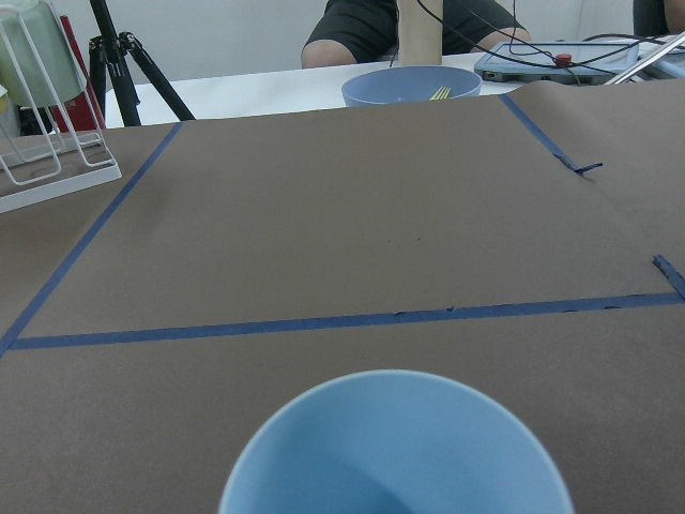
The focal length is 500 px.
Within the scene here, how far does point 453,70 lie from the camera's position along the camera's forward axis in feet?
2.480

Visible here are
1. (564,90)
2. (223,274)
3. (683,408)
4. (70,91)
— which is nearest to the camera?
(683,408)

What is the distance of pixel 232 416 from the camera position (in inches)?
9.48

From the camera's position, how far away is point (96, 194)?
0.469 m

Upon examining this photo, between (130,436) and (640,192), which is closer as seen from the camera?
(130,436)

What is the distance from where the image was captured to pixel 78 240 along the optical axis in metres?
0.398

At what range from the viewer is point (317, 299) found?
0.310 metres

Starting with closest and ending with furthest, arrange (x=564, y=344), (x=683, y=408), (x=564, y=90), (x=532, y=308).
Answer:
1. (x=683, y=408)
2. (x=564, y=344)
3. (x=532, y=308)
4. (x=564, y=90)

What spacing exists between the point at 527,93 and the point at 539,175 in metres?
0.214

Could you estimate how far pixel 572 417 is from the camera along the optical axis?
224 mm

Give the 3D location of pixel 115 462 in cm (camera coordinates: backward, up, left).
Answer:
(-22.5, -9.2, 10.3)

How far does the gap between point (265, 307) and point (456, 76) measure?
0.579 m

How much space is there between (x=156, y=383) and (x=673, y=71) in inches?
39.29

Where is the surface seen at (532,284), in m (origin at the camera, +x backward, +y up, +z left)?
(-0.304, -0.015, -0.116)

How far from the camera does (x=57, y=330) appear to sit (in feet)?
1.006

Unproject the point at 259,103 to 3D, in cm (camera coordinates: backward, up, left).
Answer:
(-101.6, 31.9, 17.0)

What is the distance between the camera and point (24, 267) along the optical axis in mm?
372

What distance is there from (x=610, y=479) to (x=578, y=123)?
1.350 feet

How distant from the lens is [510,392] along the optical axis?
238 millimetres

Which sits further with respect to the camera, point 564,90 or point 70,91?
point 564,90

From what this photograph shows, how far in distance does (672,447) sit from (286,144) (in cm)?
43.4

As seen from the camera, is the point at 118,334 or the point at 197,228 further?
the point at 197,228

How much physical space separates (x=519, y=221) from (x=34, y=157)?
508mm
